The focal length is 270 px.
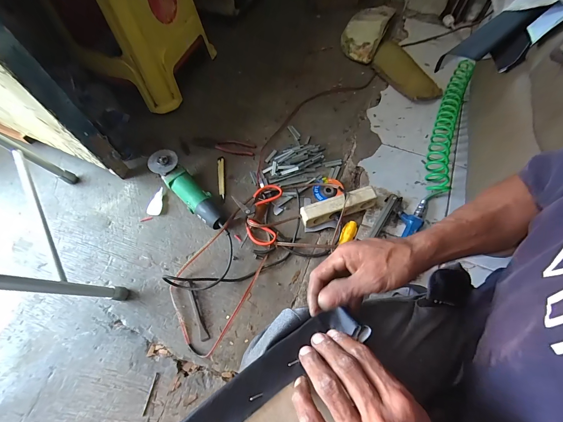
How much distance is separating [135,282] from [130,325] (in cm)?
9.5

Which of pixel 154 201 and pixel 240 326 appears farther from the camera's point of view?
pixel 154 201

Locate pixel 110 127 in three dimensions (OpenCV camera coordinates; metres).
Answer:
(-0.467, -0.227, 0.738)

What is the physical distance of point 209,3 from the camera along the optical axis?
1.049 m

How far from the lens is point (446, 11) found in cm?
119.6

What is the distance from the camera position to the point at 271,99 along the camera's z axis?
96.8cm

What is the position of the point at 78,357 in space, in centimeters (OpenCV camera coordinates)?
(-43.4, 31.3, 57.7)

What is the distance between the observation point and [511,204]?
32.6 cm

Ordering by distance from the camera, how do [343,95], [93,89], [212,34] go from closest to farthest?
[93,89] < [343,95] < [212,34]

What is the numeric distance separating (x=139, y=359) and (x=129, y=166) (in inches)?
20.50

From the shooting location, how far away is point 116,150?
0.744 metres

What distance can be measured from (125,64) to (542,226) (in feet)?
3.087

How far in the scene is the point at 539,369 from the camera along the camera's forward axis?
0.218 meters

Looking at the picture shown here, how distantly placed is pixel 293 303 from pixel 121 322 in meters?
0.395

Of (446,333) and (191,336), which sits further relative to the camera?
(191,336)

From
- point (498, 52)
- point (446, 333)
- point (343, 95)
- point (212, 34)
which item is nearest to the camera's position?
point (446, 333)

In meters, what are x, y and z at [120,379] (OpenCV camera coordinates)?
(-0.336, 0.350, 0.564)

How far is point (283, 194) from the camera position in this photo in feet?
2.508

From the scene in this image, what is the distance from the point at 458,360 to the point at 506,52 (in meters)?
0.723

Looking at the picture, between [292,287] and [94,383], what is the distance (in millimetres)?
459

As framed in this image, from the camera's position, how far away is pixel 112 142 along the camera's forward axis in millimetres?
731

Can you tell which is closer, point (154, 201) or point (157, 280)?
point (157, 280)

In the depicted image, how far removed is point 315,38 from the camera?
45.73 inches
